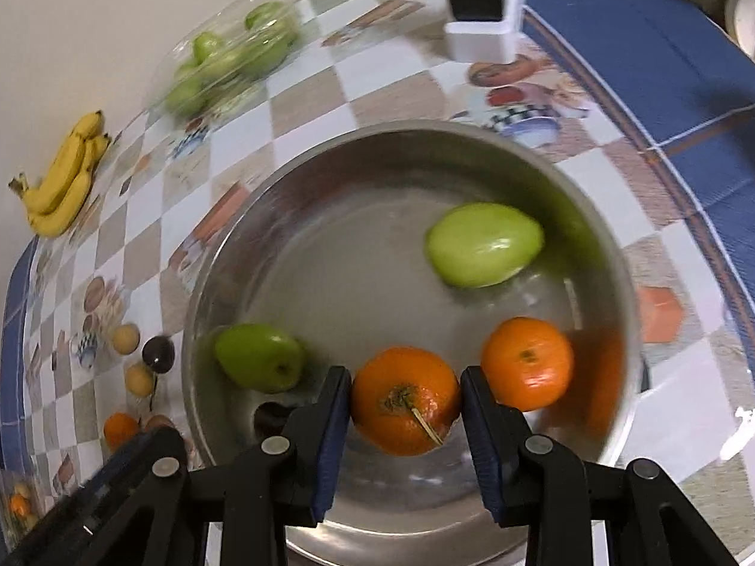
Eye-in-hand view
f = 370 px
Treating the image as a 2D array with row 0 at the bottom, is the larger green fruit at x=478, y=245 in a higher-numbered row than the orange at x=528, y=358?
Yes
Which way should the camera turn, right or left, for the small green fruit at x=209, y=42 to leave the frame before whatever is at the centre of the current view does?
Right
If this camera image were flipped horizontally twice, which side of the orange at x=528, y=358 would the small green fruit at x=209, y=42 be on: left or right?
Left
